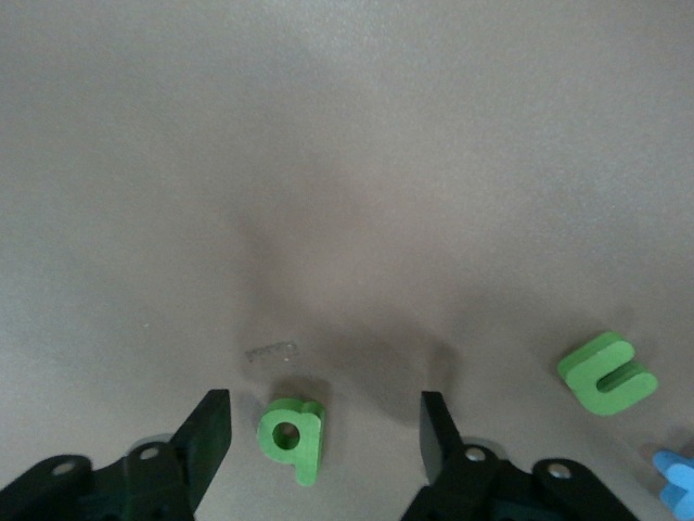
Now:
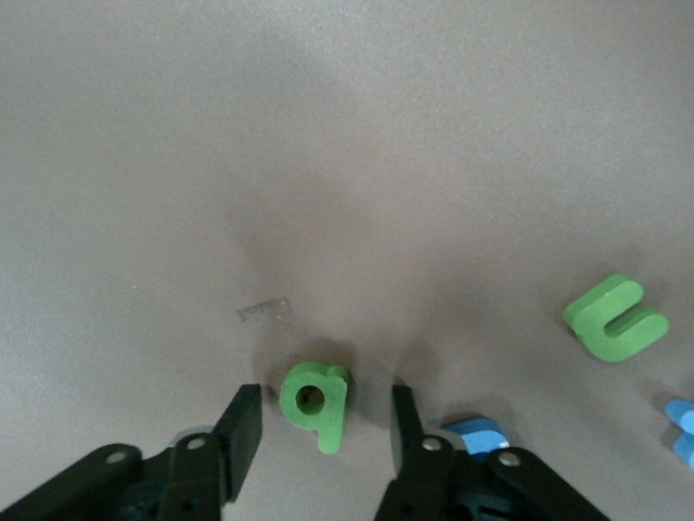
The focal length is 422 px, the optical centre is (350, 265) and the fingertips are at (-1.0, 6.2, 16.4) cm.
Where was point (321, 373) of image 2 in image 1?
[296, 410]
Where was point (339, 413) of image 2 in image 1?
[315, 447]
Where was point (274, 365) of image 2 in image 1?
[258, 404]
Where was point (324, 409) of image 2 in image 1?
[300, 444]
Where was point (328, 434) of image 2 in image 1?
[304, 468]
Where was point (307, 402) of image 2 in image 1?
[283, 437]
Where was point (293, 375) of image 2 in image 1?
[270, 411]
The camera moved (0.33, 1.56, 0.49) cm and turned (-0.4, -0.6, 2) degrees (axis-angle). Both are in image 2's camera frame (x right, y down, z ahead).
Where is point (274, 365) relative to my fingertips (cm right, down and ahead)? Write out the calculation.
Match in image 1: (258, 404)
Lens distortion: small
Corrected for the turn = (258, 404) rotated by (0.4, 0.6, -2) degrees = (268, 403)
Shift in y = 403 - 365 = 38 px
Pixels from centre = 403 - 265 = 138 px
Depth = (focal length · move down - pixels from centre · move ahead) / shift = (422 · 1.56 - 138 · 0.49) / 38 = (658.32 - 67.62) / 38 = 590.7 / 38 = 15.5 cm
Right of the camera = (x - centre x) · depth / focal length = (274 - 350) · 15.5 / 422 = -2.8 cm
Down from the camera = (y - centre y) · depth / focal length = (365 - 265) · 15.5 / 422 = 3.7 cm
From the fingertips = (right, down, depth) - fingertips = (-2.8, 3.7, 15.5) - (-1.0, 6.2, 16.4) = (-1.8, -2.5, -0.9) cm
Would closing now pinch that exact spot? no
